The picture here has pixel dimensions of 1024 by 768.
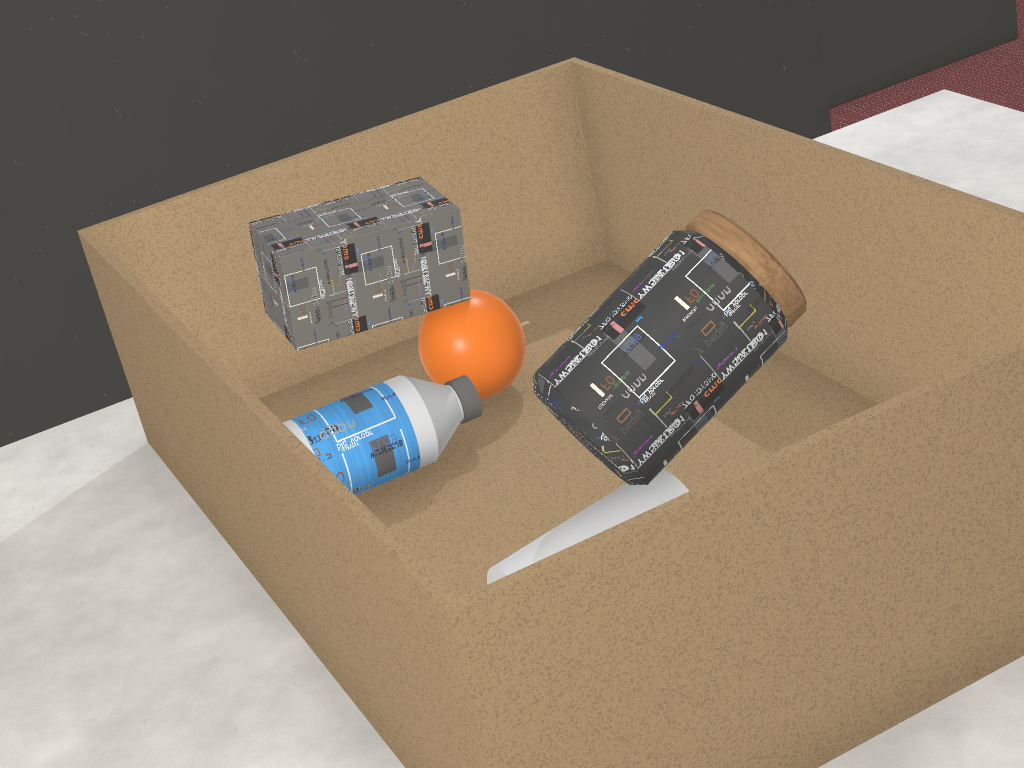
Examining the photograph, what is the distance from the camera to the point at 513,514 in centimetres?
105.5

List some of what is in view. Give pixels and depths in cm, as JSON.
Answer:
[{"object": "box", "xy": [360, 262], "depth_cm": 111.7}]

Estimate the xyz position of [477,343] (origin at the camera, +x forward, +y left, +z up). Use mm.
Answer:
(1152, 23, 27)

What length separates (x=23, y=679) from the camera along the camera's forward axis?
1.00 m

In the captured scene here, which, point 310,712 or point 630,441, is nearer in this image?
point 630,441

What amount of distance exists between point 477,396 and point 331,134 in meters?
0.50

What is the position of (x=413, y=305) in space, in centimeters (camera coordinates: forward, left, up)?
(114.8, 6.6, 5.3)

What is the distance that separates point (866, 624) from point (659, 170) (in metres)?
0.52

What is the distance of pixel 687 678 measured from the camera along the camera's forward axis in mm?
748

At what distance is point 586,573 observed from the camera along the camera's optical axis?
0.70 meters

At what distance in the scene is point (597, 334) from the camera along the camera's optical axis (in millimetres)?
864

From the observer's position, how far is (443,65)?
1572mm

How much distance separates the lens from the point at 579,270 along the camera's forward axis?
1.36 metres

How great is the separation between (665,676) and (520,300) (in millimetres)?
628

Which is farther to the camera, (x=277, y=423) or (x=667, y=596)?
(x=277, y=423)

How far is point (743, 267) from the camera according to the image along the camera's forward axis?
85.8cm

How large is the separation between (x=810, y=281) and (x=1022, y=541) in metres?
0.33

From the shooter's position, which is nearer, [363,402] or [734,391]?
[734,391]
